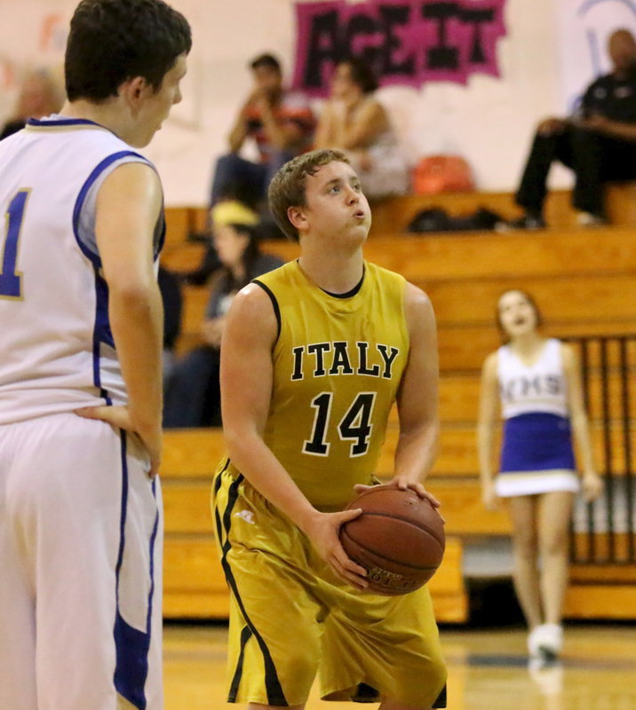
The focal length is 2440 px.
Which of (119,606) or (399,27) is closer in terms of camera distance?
(119,606)

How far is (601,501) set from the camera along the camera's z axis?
14.4m

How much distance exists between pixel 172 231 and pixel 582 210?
4.40 meters

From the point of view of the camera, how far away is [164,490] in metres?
14.4

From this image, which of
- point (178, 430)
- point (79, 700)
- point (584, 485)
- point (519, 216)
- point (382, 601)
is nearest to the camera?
point (79, 700)

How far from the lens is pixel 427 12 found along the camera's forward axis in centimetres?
2097

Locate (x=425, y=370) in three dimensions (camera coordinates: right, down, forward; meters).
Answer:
(0.28, 0.04, 6.31)

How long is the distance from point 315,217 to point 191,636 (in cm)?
731

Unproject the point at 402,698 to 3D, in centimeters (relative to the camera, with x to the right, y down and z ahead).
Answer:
(21, 86, 609)

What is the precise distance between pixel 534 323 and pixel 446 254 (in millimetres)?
4221

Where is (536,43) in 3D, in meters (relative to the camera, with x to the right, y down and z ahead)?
(1.83, -2.63, 20.55)

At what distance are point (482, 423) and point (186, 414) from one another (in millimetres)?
2977

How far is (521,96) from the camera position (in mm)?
20531

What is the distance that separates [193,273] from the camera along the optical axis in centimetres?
1775

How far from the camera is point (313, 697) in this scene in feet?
33.4

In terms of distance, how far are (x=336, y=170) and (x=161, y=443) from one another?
1.93 metres

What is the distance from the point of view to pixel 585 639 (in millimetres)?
12727

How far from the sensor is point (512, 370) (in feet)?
42.2

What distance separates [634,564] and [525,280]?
3.30 m

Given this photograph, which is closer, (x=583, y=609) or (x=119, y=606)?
(x=119, y=606)

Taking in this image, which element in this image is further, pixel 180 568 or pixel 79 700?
pixel 180 568

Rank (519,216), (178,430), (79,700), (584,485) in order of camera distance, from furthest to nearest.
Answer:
1. (519,216)
2. (178,430)
3. (584,485)
4. (79,700)

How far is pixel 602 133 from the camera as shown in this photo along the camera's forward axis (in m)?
17.1
